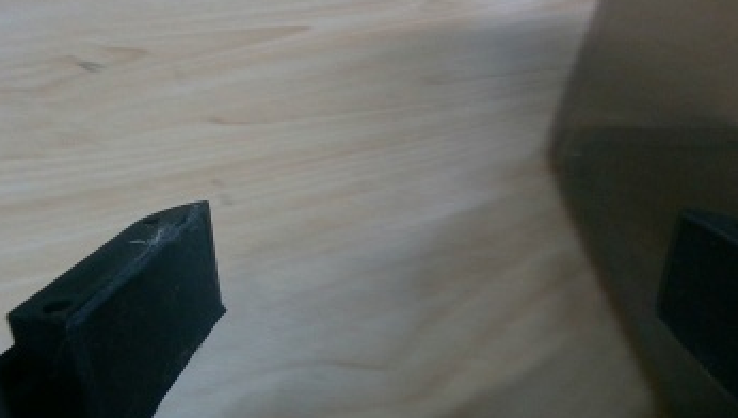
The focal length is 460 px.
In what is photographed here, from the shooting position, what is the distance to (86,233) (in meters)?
0.14

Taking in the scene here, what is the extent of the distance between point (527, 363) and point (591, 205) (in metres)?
0.07

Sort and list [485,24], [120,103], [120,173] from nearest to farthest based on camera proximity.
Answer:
[120,173]
[120,103]
[485,24]

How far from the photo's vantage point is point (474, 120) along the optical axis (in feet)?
0.63

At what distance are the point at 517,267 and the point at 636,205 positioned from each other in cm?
6.1

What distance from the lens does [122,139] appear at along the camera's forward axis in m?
0.17

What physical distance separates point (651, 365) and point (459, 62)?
0.15m

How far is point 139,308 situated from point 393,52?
0.18 metres

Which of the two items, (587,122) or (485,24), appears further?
(485,24)

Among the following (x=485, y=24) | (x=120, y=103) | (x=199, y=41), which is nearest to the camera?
(x=120, y=103)

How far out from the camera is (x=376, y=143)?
0.586ft

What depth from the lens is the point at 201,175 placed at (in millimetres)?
161

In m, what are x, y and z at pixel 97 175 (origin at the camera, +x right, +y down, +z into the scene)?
(-0.090, -0.011, 0.157)

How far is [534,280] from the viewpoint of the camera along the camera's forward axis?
14.8cm

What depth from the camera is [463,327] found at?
5.35 inches

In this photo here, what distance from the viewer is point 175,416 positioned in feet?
0.38

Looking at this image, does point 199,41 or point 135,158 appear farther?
point 199,41

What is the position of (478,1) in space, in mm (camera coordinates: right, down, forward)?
(62, -117, 256)

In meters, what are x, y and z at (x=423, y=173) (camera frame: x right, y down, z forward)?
(0.020, -0.013, 0.171)

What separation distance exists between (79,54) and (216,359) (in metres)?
0.15

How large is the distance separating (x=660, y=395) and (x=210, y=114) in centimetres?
17.8

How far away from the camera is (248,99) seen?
0.19 m

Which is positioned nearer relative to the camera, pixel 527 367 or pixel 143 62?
pixel 527 367
